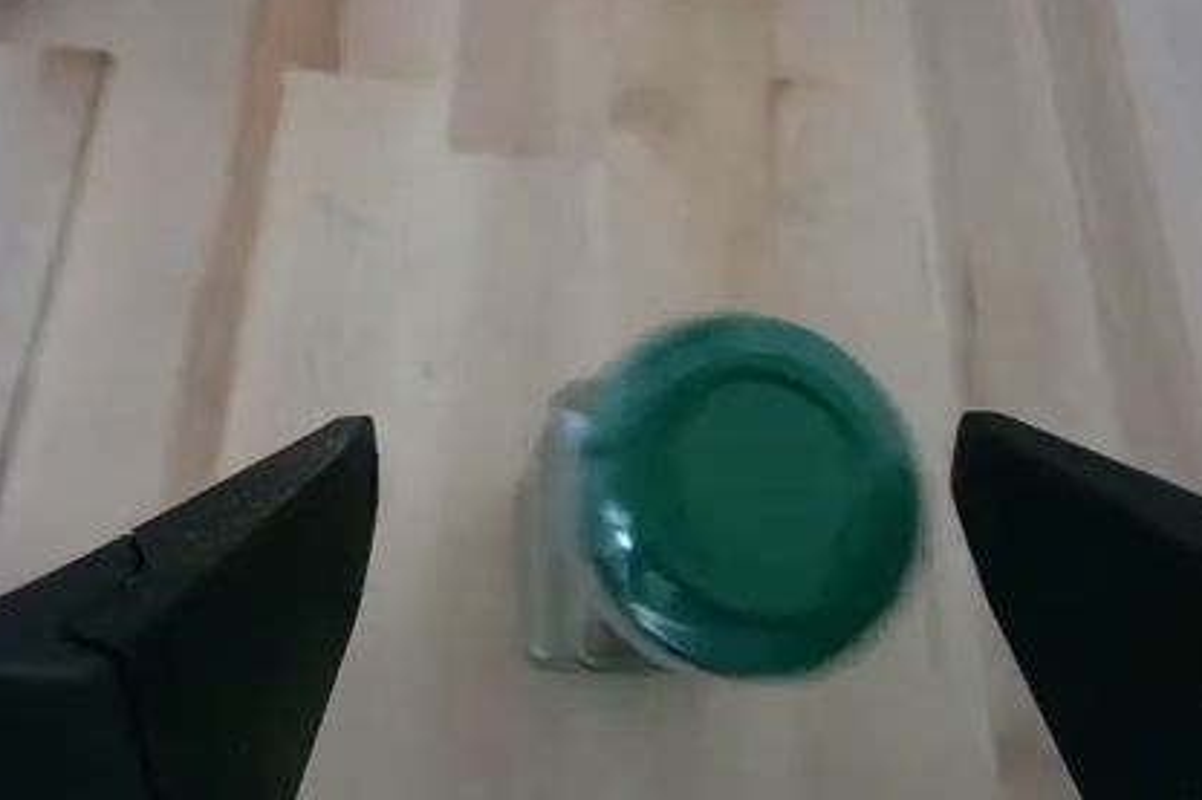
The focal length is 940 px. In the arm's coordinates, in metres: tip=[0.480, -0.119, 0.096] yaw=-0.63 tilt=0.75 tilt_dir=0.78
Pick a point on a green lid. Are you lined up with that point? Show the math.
Green lid: at (764, 498)
Spot straight below the gripper: (664, 458)
Gap right in the picture ~ 0.012 m
Gap up in the picture ~ -0.005 m
Picture right, in the arm's axes = (cos(yaw), sin(yaw)) = (cos(-0.63), sin(-0.63)) = (0.808, -0.589)
Picture up, in the arm's axes = (-sin(yaw), cos(yaw)) = (0.589, 0.808)
Move = gap right * picture right + gap up * picture up = 0.012 * (0.808, -0.589) + (-0.005) * (0.589, 0.808) = (0.007, -0.011) m
New position = tip + move = (0.480, -0.119) + (0.007, -0.011) = (0.487, -0.130) m
Length of the move = sqrt(0.007**2 + (-0.011)**2) = 0.013 m
Lined up (within 0.02 m)? 0.013 < 0.02, so yes
